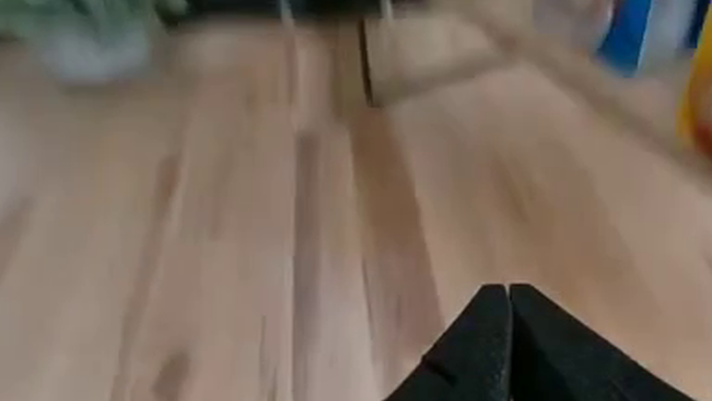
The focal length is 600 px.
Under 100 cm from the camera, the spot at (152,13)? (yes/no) yes
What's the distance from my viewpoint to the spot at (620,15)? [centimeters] The depth is 25.7 cm.
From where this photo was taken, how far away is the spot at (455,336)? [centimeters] Looks like 8.1 cm.
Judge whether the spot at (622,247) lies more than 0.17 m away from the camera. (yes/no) yes
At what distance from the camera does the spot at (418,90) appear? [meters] The spot at (418,90) sits about 0.547 m away.
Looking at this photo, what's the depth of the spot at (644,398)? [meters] 0.060 m from the camera.
